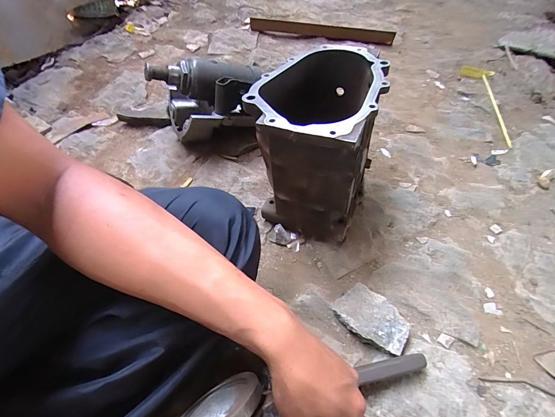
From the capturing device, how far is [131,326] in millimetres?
280

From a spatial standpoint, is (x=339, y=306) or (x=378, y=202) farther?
(x=378, y=202)

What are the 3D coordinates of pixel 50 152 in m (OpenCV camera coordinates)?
(-0.189, -0.046, 0.250)

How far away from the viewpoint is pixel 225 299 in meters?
0.25

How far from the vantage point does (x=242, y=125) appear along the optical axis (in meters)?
0.65

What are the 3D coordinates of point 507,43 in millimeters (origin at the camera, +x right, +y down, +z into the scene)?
(703, -502, 918)

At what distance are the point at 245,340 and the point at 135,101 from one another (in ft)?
2.33

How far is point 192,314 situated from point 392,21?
1.21 m

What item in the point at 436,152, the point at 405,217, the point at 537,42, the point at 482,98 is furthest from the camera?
the point at 537,42

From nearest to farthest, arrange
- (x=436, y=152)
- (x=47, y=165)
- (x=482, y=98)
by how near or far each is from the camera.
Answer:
(x=47, y=165), (x=436, y=152), (x=482, y=98)

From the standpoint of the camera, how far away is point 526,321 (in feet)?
1.58

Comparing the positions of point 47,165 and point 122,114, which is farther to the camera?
point 122,114

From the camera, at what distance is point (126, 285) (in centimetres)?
24.7

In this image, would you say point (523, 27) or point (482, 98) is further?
point (523, 27)

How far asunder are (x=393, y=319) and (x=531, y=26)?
3.782 ft

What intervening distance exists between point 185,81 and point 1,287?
16.74 inches

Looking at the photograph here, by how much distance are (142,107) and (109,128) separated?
0.10m

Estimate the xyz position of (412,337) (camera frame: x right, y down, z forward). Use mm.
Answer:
(206, 197, 460)

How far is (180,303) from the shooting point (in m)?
0.25

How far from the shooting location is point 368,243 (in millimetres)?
543

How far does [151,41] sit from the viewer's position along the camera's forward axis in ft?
3.06

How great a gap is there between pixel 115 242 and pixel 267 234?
34.0 cm

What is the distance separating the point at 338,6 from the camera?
3.676 feet
